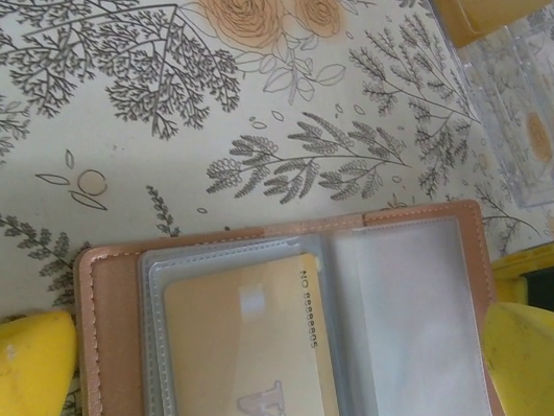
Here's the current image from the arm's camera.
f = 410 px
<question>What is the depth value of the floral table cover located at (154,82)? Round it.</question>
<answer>13 cm</answer>
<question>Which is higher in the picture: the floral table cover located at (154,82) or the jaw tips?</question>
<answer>the floral table cover located at (154,82)</answer>
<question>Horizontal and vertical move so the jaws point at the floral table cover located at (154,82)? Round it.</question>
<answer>4 cm left, 4 cm up</answer>
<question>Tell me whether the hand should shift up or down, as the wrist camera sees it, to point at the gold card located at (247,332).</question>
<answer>down</answer>
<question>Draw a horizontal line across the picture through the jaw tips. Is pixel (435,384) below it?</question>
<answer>yes</answer>
